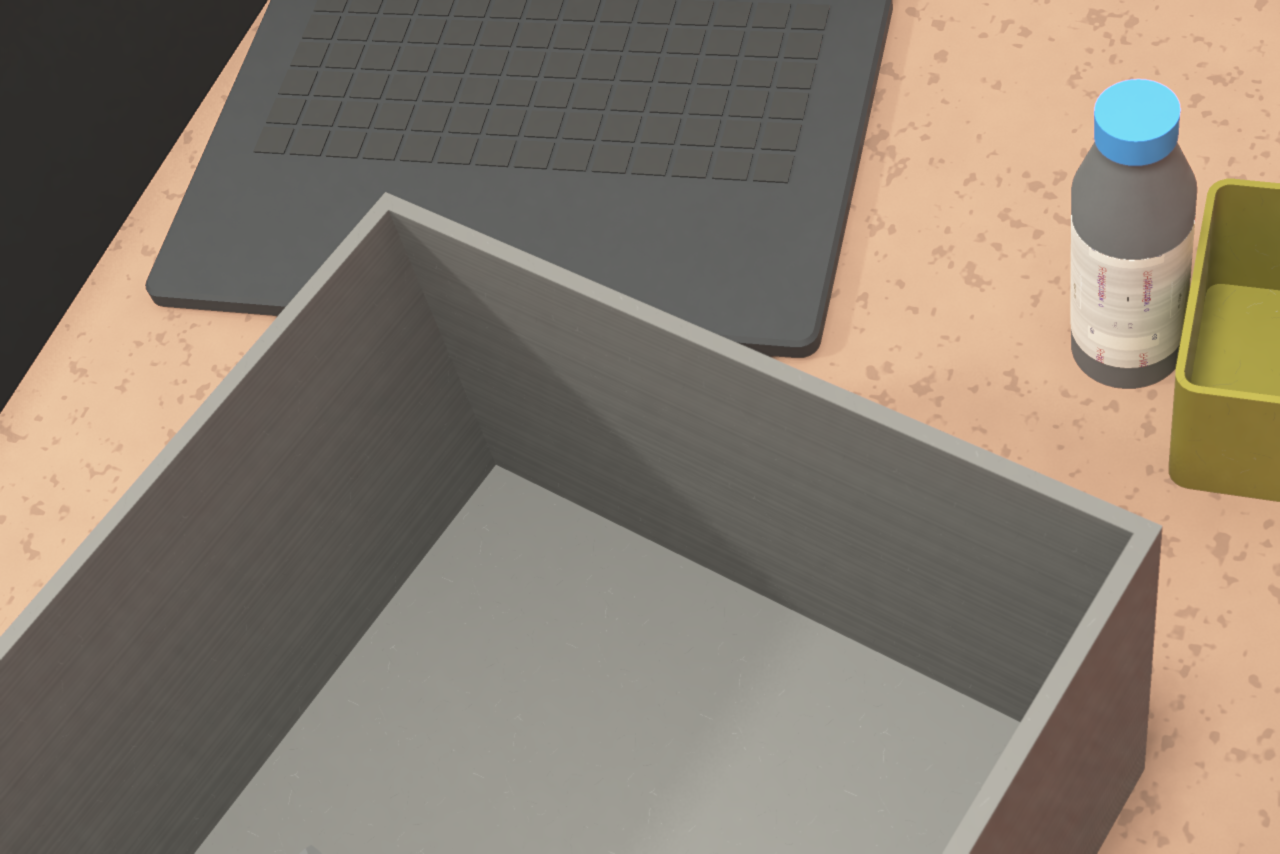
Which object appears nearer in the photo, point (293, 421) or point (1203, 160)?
point (293, 421)

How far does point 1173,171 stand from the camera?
73.2 centimetres

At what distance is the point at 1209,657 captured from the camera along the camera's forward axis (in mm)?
750

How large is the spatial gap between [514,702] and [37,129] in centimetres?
47.3

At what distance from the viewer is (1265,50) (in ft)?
2.992

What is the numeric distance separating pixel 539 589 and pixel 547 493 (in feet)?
0.151

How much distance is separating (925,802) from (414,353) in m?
0.254

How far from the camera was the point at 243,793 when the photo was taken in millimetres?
785

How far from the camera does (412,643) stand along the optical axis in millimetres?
810

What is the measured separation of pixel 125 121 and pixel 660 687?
541mm

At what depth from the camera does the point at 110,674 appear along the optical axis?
0.687 m

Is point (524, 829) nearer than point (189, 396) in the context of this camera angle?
Yes

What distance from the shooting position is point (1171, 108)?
0.718 meters

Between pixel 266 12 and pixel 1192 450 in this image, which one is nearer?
pixel 1192 450

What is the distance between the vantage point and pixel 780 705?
766 mm

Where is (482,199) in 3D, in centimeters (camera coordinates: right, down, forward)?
(-7.3, -10.5, 92.7)

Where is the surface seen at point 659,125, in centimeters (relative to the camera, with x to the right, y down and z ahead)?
(0.9, -14.0, 93.3)
